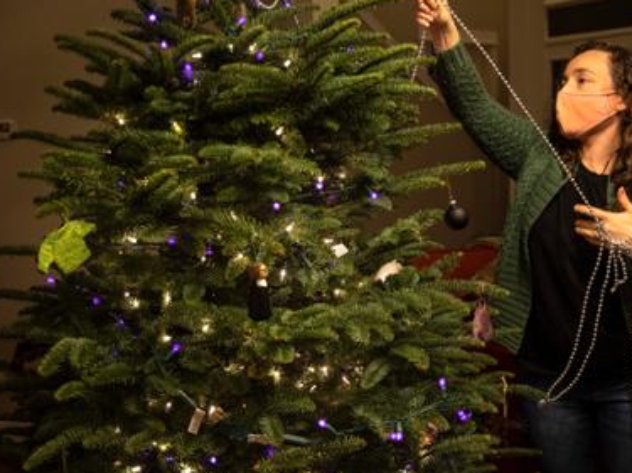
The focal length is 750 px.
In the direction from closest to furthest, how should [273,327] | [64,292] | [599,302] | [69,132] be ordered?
1. [273,327]
2. [64,292]
3. [599,302]
4. [69,132]

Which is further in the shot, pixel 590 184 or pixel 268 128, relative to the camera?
pixel 590 184

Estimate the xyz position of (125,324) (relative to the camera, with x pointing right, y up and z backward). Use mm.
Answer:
(-307, -142, -1226)

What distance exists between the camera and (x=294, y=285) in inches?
48.3

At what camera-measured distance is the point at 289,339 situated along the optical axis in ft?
3.56

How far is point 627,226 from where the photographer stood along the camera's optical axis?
1333 millimetres

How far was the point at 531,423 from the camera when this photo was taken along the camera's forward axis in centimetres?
168

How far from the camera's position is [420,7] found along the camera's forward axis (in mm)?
1536

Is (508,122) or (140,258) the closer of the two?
(140,258)

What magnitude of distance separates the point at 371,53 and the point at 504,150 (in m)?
0.57

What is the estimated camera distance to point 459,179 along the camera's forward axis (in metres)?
6.00

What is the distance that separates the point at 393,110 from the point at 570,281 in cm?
58

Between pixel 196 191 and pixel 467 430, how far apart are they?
0.62 metres

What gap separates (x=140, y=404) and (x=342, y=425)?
32 centimetres

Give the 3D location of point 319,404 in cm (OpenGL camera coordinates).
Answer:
(1, -27, -120)

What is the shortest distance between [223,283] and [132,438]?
0.26 m

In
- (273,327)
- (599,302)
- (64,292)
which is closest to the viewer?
(273,327)

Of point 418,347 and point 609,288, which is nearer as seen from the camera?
point 418,347

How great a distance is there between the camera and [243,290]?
1205 millimetres

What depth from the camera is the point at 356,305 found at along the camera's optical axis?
44.4 inches

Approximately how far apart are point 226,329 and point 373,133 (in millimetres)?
401

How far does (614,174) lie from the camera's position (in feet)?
5.04

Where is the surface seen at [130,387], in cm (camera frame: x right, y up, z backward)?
(-28, -23, -115)
